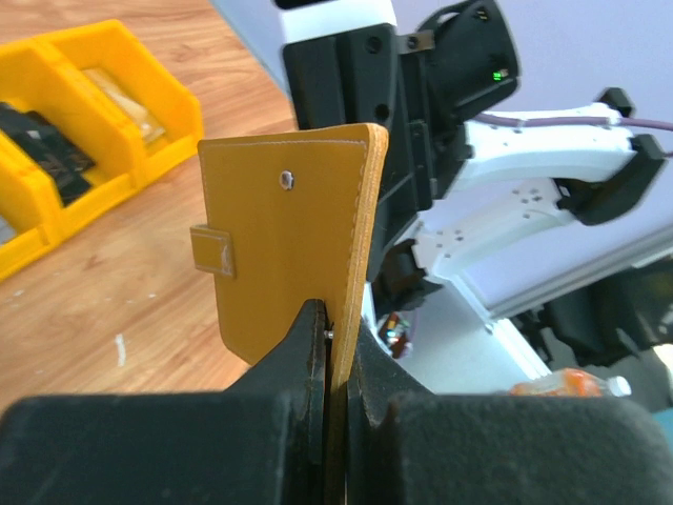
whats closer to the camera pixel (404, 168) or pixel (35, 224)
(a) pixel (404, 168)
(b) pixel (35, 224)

a

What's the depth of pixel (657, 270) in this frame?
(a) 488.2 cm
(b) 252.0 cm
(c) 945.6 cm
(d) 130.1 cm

b

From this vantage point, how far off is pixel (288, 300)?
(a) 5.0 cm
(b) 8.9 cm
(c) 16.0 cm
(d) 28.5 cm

c

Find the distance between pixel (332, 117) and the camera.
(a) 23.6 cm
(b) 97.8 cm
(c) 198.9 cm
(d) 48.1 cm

a

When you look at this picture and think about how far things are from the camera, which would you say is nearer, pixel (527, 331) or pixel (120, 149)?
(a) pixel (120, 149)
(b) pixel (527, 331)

a

